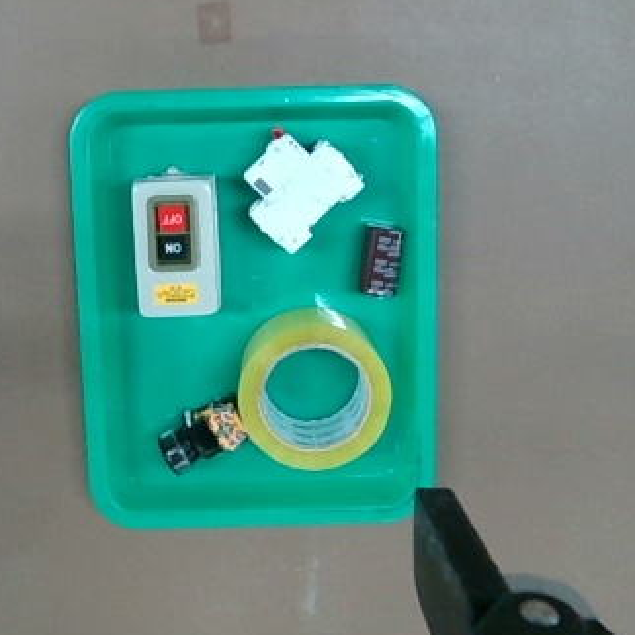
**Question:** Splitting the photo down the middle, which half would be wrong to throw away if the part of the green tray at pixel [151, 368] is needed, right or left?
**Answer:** left

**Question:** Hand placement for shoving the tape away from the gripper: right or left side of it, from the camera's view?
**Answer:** left

